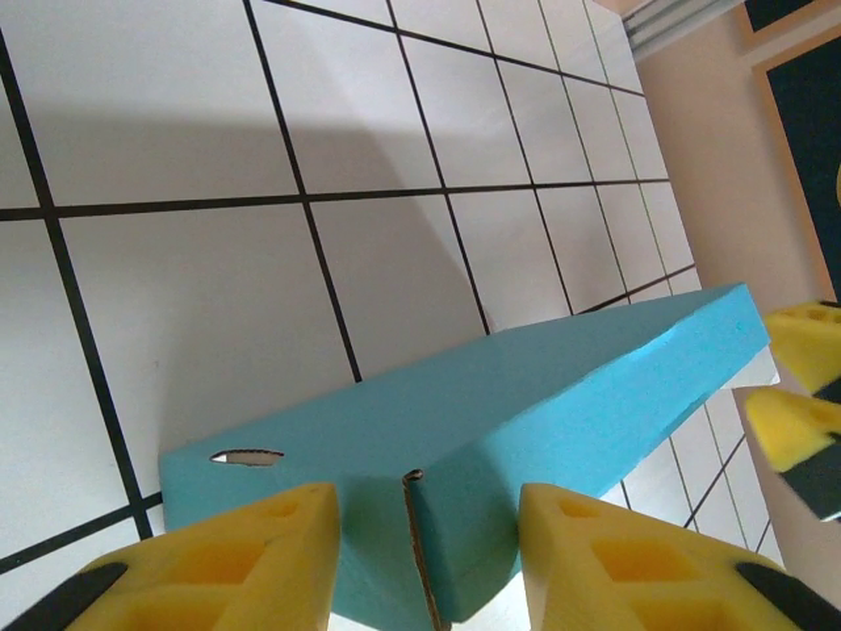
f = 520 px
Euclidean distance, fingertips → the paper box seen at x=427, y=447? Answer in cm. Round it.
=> 1 cm
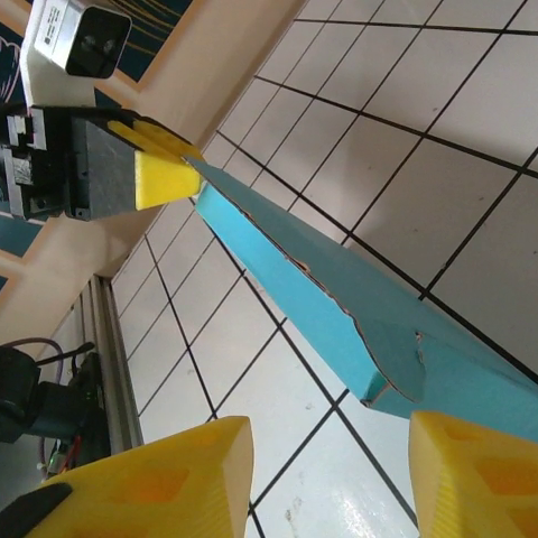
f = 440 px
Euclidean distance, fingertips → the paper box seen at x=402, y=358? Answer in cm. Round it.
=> 5 cm
